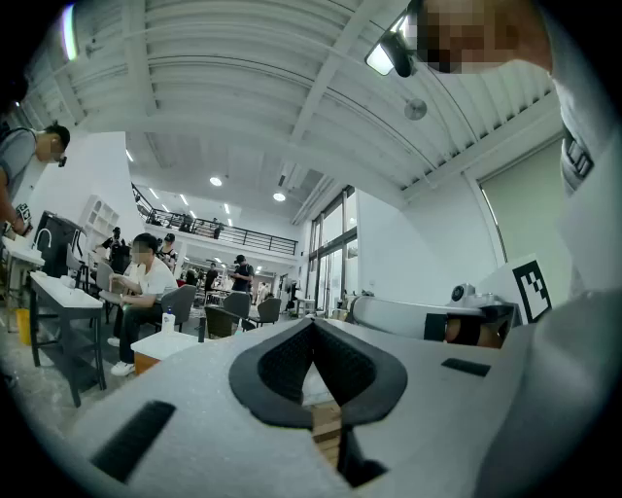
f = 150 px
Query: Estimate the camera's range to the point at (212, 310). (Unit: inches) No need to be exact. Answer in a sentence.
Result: The z-distance from the camera to the point at (212, 310) is 42 inches.
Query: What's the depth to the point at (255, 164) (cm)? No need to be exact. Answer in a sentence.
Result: The estimated depth of the point at (255, 164) from the camera is 528 centimetres.
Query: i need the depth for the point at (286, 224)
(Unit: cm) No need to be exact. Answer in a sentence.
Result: The distance between the lens and the point at (286, 224) is 736 centimetres.
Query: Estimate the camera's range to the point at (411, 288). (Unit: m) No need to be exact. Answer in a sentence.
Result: The point at (411, 288) has a depth from the camera of 1.90 metres.
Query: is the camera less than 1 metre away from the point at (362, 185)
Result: No
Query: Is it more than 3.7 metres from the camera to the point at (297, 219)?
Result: Yes
